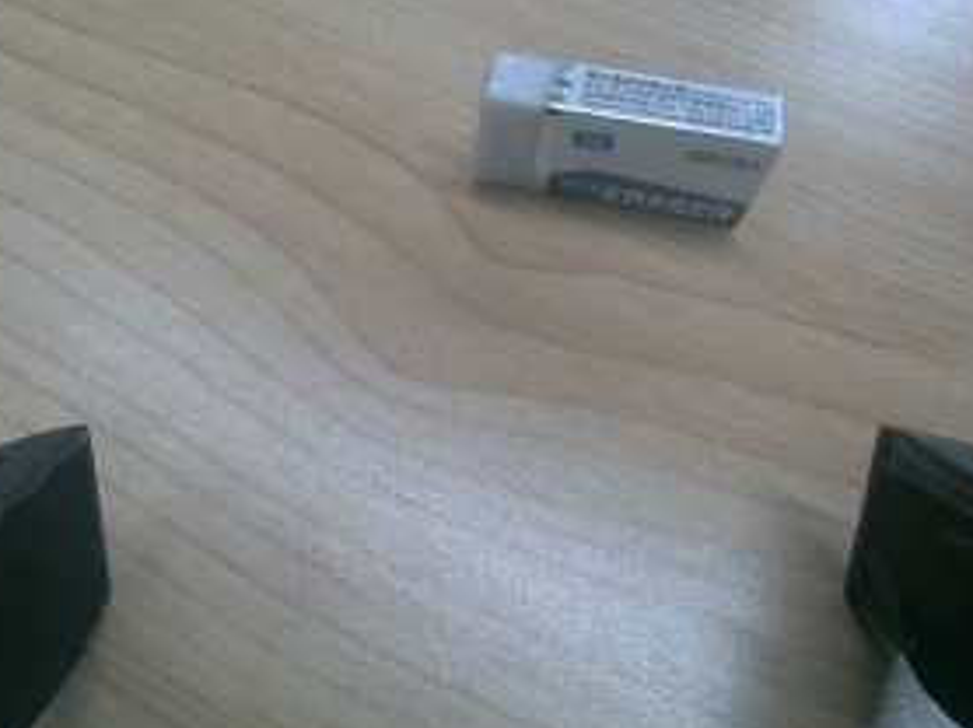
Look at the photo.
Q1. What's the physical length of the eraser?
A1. 1.7 in.

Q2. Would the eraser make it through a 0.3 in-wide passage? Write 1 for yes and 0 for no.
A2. 0

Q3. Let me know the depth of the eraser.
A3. 4.3 in.

